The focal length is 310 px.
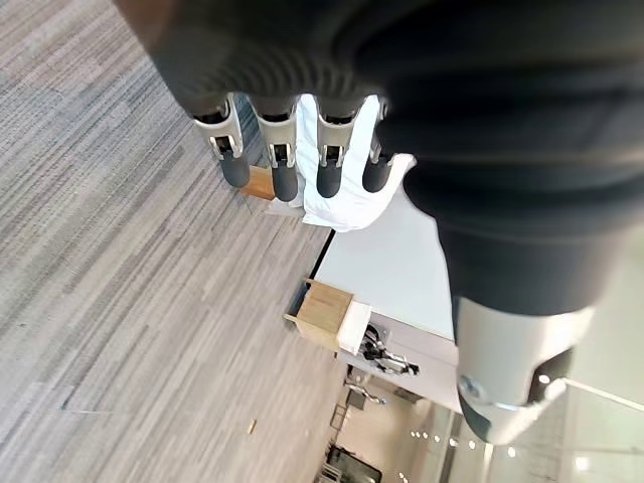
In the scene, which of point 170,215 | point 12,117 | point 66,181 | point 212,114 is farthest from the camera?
point 170,215

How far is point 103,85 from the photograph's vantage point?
0.68m

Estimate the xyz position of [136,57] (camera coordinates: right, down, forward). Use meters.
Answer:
(-0.443, -0.464, 0.725)

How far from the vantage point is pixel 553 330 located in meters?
0.08

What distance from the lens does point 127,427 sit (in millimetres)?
987

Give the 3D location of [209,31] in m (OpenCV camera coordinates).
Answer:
(-0.024, -0.047, 0.065)

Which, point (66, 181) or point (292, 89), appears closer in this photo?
point (292, 89)

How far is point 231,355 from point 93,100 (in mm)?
1079

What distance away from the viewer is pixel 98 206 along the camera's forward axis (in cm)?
73.8

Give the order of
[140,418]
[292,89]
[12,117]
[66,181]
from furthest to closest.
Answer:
[140,418] → [66,181] → [12,117] → [292,89]

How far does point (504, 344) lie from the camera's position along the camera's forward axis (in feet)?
0.28

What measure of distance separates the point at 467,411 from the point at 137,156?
911 millimetres

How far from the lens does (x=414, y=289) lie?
1829 millimetres

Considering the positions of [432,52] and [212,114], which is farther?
[212,114]

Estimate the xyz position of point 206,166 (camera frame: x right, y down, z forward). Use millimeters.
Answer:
(-387, -295, 1000)

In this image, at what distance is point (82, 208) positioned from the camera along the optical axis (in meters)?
0.71

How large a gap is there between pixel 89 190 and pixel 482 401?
34.17 inches

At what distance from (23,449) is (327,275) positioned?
1.48m

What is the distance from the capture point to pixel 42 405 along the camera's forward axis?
0.74m

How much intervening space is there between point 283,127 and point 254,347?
5.179ft

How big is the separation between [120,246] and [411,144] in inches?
36.65

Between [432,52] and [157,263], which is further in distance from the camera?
[157,263]

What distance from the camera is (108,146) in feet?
2.37
